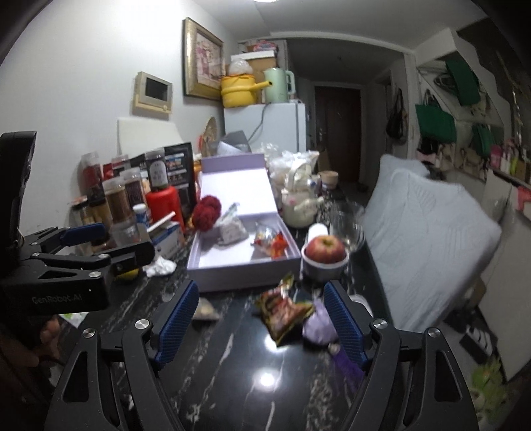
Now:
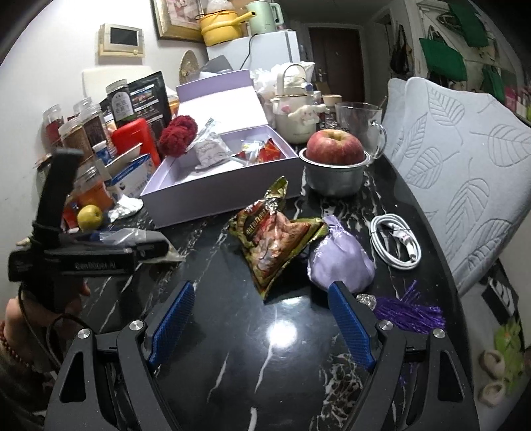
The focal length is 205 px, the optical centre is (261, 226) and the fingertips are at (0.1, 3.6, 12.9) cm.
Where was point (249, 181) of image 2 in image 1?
[265, 270]
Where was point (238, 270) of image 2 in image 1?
[259, 328]
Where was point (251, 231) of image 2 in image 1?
[270, 306]
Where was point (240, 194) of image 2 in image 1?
[257, 277]
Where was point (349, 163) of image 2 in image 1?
[334, 262]
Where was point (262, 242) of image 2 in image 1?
[277, 314]
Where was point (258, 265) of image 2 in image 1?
[274, 326]
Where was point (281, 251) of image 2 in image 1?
[288, 320]
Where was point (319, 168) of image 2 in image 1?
[314, 266]
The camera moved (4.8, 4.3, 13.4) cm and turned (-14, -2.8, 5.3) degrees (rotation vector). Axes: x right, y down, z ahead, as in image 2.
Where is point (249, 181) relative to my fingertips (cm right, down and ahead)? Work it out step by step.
In image 1: (265, 270)
Lens distortion: too large to triangulate
Depth: about 25.7 cm
Right of the camera: about -1.5 cm
Down from the camera: about -5.8 cm
From the fingertips = (right, down, depth) - fingertips = (-1.5, -5.8, 25.7) - (0.1, 3.6, 12.9) = (-1.6, -9.4, 12.8) cm
Between the fingers? no
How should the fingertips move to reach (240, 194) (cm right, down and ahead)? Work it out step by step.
In image 1: (257, 277)
Lens distortion: small
Without the rotation = (257, 277) rotated by (14, 2.8, -5.3) degrees = (269, 226)
Shift in y = 226 - 194 = 32 px
Pixels from centre = 226 - 226 = 0 px
Depth = (focal length * move down - pixels from centre * move ahead) / shift = (205 * 4.3 - 0 * 13.4) / 32 = (881.5 - 0) / 32 = 881.5 / 32 = 27.5 cm
Right of the camera = (x - centre x) * depth / focal length = (240 - 261) * 27.5 / 205 = -2.8 cm
Down from the camera = (y - centre y) * depth / focal length = (194 - 226) * 27.5 / 205 = -4.3 cm
From the fingertips = (right, down, depth) - fingertips = (-2.8, -4.3, 27.5) - (0.1, 3.6, 12.9) = (-2.9, -7.9, 14.6) cm
Between the fingers? no
